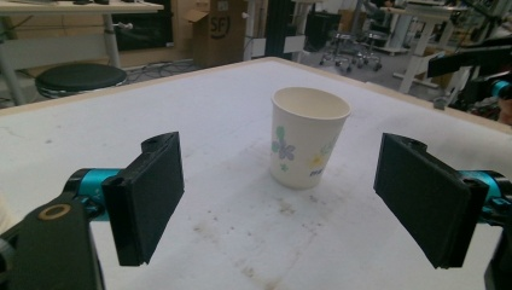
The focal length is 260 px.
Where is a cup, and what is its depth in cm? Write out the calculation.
Location: (312, 105)
Edges: (278, 181), (317, 90)
Span in pixels = sqrt((317 - 278)^2 + (181 - 90)^2) = 99 px
True span: about 9.7 cm
Depth = focal length * true span / span in pixels = 260 * 9.7 / 99 = 25.5 cm
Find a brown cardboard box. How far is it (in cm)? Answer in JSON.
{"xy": [219, 22], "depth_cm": 247.2}
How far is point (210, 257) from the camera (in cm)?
18.3
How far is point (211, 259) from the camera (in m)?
0.182
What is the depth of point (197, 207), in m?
0.222
